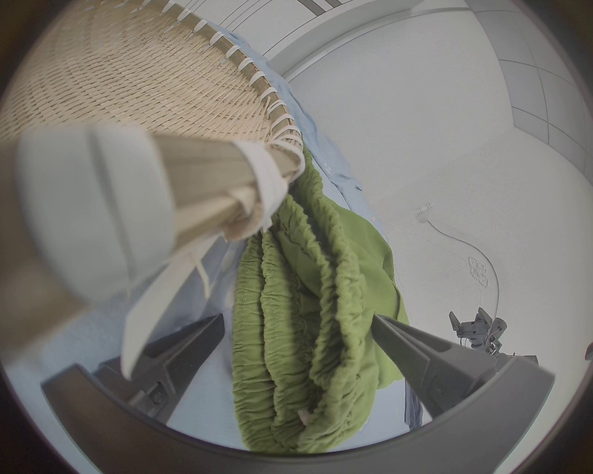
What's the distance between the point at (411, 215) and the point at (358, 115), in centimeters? 101.1
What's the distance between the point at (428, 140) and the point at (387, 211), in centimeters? 88.2
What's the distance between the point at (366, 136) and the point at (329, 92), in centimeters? 52.7
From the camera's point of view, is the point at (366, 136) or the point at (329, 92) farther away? point at (366, 136)
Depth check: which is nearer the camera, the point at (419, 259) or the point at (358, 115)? point at (419, 259)
